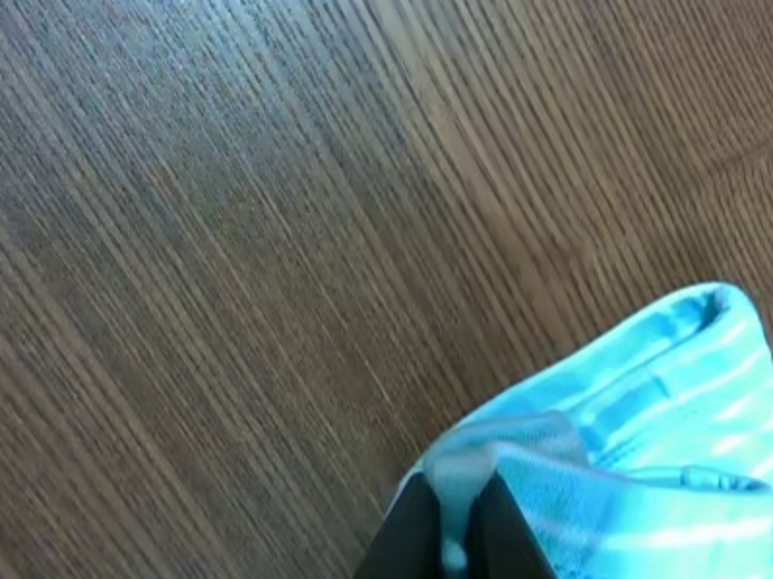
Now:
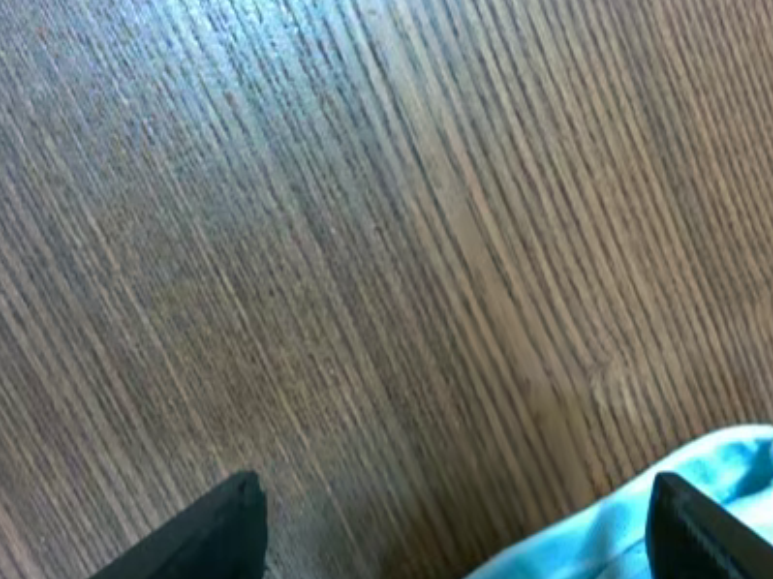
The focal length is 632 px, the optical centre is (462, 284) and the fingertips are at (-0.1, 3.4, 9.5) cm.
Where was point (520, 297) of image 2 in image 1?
[505, 198]
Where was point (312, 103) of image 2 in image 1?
[325, 55]
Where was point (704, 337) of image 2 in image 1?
[659, 221]
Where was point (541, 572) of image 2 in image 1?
[537, 403]
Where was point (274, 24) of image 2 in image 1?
out of view
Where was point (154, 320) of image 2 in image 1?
[218, 237]
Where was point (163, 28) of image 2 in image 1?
[203, 5]
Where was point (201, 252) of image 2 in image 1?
[249, 181]
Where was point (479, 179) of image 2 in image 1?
[463, 104]
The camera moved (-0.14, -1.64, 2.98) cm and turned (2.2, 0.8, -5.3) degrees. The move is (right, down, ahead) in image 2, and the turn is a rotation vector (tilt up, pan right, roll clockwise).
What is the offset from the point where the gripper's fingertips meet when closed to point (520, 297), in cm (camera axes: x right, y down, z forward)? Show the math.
Same point in image 1: (505, 198)
Lens distortion: small
With the camera's turn undone = (505, 198) rotated by (-2.2, -0.8, 5.3) degrees = (503, 227)
Disparity in y = 227 − 297 = -70 px
Pixels from centre = 227 − 284 = -57 px
Depth = (focal length × move down − pixels from centre × move ahead) / disparity = (632 × (-1.64) − (-57) × 2.98) / (-70) = (-1036.48 − (-169.86)) / (-70) = -866.62 / (-70) = 12.4 cm
Right of the camera = (x − centre x) × depth / focal length = (520 − 462) × 12.4 / 632 = 1.1 cm
Down from the camera = (y − centre y) × depth / focal length = (297 − 284) × 12.4 / 632 = 0.3 cm
Offset = (right, down, depth) − fingertips = (1.1, 0.3, 12.4) − (-0.1, 3.4, 9.5) = (1.2, -3.1, 2.9) cm
Between the fingers? no
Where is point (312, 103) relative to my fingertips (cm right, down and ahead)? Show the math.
Same point in image 1: (325, 55)
Lens distortion: small, but the point shifts too little to triangulate reliably
Depth ≈ 11.1 cm
Right of the camera = (x − centre x) × depth / focal length = (312 − 462) × 11.1 / 632 = -2.6 cm
Down from the camera = (y − centre y) × depth / focal length = (103 − 284) × 11.1 / 632 = -3.2 cm
Offset = (right, down, depth) − fingertips = (-2.6, -3.2, 11.1) − (-0.1, 3.4, 9.5) = (-2.5, -6.6, 1.6) cm
Between the fingers? no
